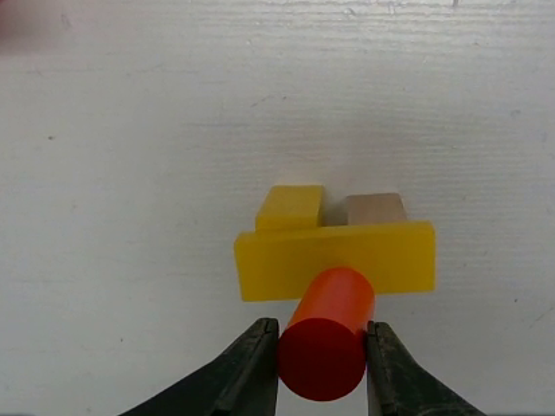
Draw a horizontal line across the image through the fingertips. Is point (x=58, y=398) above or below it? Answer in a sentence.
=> Point (x=58, y=398) appears below the fingertips in the image.
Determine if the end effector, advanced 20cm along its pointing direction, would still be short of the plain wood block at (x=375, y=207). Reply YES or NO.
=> NO
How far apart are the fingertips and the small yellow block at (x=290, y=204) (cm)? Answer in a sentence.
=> Measured from the fingertips, the small yellow block at (x=290, y=204) is 8.8cm away.
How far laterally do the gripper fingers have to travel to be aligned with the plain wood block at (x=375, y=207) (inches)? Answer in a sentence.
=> The sideways correction needed to align the end effector with the plain wood block at (x=375, y=207) is 0.8in right.
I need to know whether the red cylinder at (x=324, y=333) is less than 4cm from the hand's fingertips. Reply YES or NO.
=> YES
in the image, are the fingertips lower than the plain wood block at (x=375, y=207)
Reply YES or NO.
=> YES.
